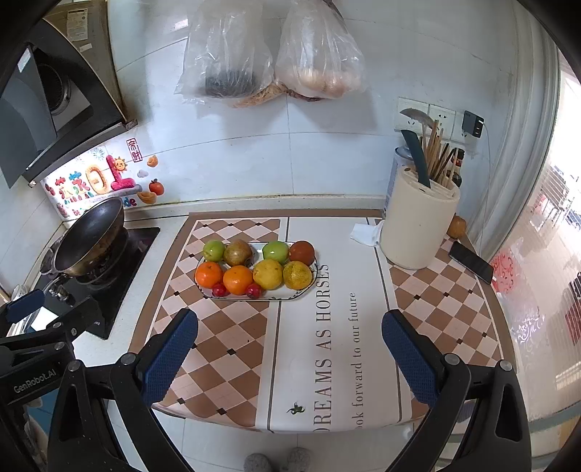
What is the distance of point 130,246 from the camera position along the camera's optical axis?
0.605 metres

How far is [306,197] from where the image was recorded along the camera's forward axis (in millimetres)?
637

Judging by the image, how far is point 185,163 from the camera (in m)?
0.569

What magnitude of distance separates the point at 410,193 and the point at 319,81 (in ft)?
0.894

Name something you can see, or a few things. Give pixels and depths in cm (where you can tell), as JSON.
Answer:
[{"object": "dark red-brown fruit", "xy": [301, 252], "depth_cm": 46.1}, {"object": "green apple", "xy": [213, 250], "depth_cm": 48.3}, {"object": "brownish pear-like fruit", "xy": [238, 252], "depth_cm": 47.5}, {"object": "black wok", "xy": [91, 236]}, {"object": "black phone", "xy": [471, 262], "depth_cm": 46.3}, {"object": "brown-and-cream diamond-checked mat", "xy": [225, 338], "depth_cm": 40.5}]

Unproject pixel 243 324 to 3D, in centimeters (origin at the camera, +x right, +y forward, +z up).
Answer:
(-9.1, 42.5, -15.6)

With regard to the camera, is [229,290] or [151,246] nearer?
[229,290]

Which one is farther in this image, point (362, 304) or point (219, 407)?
point (362, 304)

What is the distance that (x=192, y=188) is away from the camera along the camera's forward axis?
0.638 m

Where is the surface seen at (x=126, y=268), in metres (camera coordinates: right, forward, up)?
(-0.484, 0.541, -0.066)

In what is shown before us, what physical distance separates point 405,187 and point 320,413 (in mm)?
441

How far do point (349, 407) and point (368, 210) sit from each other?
536 millimetres

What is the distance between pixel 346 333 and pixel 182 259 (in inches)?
17.62

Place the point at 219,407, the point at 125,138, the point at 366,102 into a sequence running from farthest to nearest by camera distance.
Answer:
the point at 125,138 > the point at 366,102 > the point at 219,407

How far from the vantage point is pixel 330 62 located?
0.974 ft

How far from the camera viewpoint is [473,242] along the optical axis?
0.546 m

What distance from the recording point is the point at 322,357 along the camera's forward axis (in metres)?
0.368

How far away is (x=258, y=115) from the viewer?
47.3 centimetres
